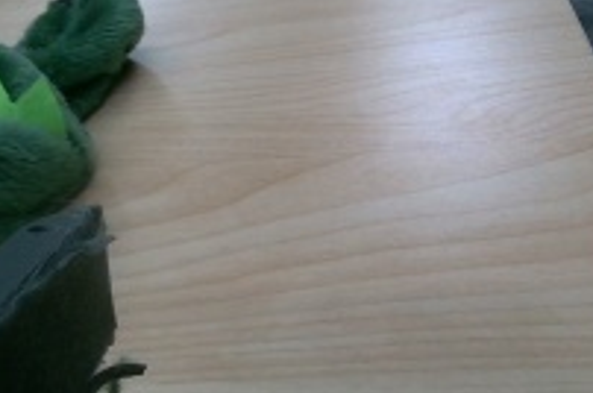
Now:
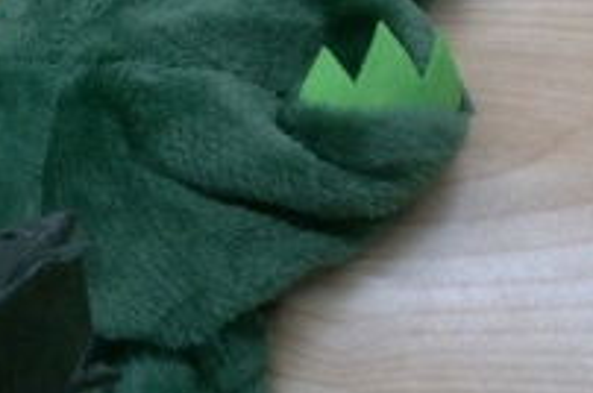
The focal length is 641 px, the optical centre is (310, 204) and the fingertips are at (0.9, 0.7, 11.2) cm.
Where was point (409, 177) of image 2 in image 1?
out of view
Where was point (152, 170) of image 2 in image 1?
out of view
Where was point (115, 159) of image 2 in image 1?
out of view
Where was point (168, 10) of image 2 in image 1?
out of view
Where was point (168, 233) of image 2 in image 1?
out of view
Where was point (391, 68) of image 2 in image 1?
out of view
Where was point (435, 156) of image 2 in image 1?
[12, 156]
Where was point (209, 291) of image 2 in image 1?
out of view
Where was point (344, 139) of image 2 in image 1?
out of view
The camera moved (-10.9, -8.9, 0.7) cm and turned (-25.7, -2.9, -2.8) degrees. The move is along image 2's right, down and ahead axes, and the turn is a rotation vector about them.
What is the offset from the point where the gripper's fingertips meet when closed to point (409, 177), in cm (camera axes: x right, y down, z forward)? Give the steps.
Match in image 1: out of view, so can't triangulate
Depth ≈ 16.2 cm
Right of the camera = (x − centre x) × depth ÷ focal length = (409 − 310) × 16.2 ÷ 641 = 2.5 cm
Down from the camera = (y − centre y) × depth ÷ focal length = (177 − 204) × 16.2 ÷ 641 = -0.7 cm
Offset = (right, down, depth) − fingertips = (2.5, -0.7, 16.2) − (0.9, 0.7, 11.2) = (1.6, -1.4, 5.0) cm
Is that point where the fingertips would close? no
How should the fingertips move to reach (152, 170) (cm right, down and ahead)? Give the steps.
Match in image 1: out of view, so can't triangulate
Depth ≈ 16.2 cm
Right of the camera = (x − centre x) × depth ÷ focal length = (152 − 310) × 16.2 ÷ 641 = -4.0 cm
Down from the camera = (y − centre y) × depth ÷ focal length = (170 − 204) × 16.2 ÷ 641 = -0.9 cm
Offset = (right, down, depth) − fingertips = (-4.0, -0.9, 16.2) − (0.9, 0.7, 11.2) = (-4.9, -1.6, 5.0) cm
Is that point where the fingertips would close? no
